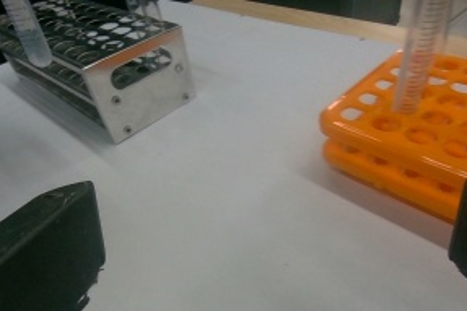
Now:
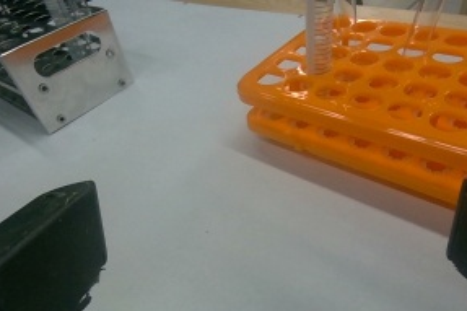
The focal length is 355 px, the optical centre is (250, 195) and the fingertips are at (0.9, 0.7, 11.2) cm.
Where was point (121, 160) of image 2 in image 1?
[189, 178]
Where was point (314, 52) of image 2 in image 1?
[405, 90]
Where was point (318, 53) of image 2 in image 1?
[407, 91]
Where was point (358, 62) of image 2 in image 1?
[441, 102]
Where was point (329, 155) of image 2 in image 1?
[409, 196]
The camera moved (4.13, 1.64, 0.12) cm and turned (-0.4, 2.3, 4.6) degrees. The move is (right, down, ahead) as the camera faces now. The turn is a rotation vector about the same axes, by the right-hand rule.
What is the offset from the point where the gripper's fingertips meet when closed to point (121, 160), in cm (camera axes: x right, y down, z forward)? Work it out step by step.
Match in image 1: (189, 178)
Lens distortion: small
Corrected for the turn = (189, 178) rotated by (0.4, -2.3, -4.6) degrees = (173, 181)
Disparity in x = 173 - 121 = 52 px
Pixels from centre = 173 - 250 = -77 px
Depth = (focal length * move right - pixels from centre * move ahead) / disparity = (355 * 4.13 - (-77) * 0.12) / 52 = (1466.15 - (-9.24)) / 52 = 1475.39 / 52 = 28.4 cm
Right of the camera = (x - centre x) * depth / focal length = (121 - 250) * 28.4 / 355 = -10.3 cm
Down from the camera = (y - centre y) * depth / focal length = (160 - 195) * 28.4 / 355 = -2.8 cm
Offset = (right, down, depth) - fingertips = (-10.3, -2.8, 28.4) - (0.9, 0.7, 11.2) = (-11.2, -3.5, 17.2) cm
If I closed now, would that point be between the fingertips? no
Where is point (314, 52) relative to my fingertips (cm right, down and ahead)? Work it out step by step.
Match in image 1: (405, 90)
Lens distortion: small
Corrected for the turn = (405, 90) rotated by (0.4, -2.3, -4.6) degrees = (380, 78)
Disparity in x = 380 - 314 = 66 px
Pixels from centre = 380 - 250 = 130 px
Depth = (focal length * move right - pixels from centre * move ahead) / disparity = (355 * 4.13 - 130 * 0.12) / 66 = (1466.15 - 15.6) / 66 = 1450.55 / 66 = 22.0 cm
Right of the camera = (x - centre x) * depth / focal length = (314 - 250) * 22.0 / 355 = 4.0 cm
Down from the camera = (y - centre y) * depth / focal length = (52 - 195) * 22.0 / 355 = -8.9 cm
Offset = (right, down, depth) - fingertips = (4.0, -8.9, 22.0) - (0.9, 0.7, 11.2) = (3.1, -9.6, 10.8) cm
If I closed now, would that point be between the fingertips? no
